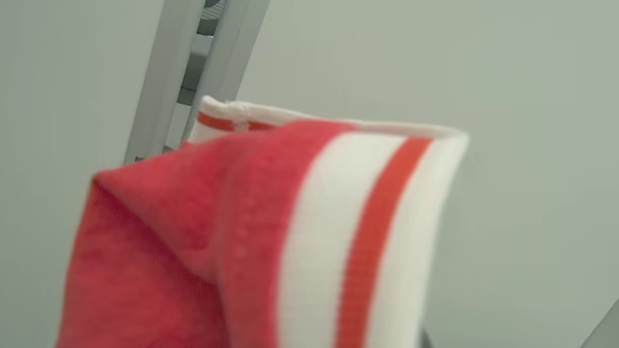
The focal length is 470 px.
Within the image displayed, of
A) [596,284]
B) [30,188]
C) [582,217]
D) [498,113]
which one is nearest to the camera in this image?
[30,188]

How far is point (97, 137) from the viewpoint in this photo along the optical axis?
45.8 cm

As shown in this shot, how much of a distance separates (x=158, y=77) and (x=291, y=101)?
0.138 meters

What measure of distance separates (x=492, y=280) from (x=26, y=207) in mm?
677

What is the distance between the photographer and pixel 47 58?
0.413m

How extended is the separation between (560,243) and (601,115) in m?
0.237

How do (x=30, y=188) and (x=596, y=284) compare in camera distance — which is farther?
(x=596, y=284)

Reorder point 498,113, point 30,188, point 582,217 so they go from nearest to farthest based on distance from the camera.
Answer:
point 30,188
point 498,113
point 582,217

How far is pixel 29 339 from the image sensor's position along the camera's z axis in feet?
1.724

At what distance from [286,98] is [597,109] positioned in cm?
47.7

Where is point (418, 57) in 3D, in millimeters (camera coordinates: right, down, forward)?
(126, -134, 535)

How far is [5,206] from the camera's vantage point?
45.4cm

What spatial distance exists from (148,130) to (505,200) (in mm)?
513

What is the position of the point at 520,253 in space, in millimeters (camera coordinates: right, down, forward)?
(357, 134, 761)

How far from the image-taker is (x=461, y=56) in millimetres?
552

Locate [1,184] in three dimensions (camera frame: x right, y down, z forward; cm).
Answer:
(-28.9, 1.0, 44.4)

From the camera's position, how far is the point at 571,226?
0.772 metres

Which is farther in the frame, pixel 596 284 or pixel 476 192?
pixel 596 284

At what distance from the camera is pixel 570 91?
2.070 feet

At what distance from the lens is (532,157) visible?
2.189ft

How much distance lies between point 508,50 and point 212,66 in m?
0.357

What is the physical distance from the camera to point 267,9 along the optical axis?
461 millimetres

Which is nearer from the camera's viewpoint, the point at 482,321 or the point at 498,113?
the point at 498,113
